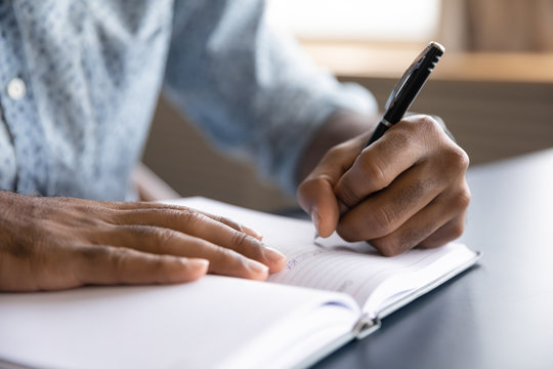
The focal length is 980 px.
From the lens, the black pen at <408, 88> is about 58 centimetres away.
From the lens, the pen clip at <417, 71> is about 57 centimetres away.
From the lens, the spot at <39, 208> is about 54 centimetres away.
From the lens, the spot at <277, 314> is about 44 centimetres away.
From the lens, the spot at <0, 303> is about 48 centimetres away.
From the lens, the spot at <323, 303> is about 46 centimetres away.
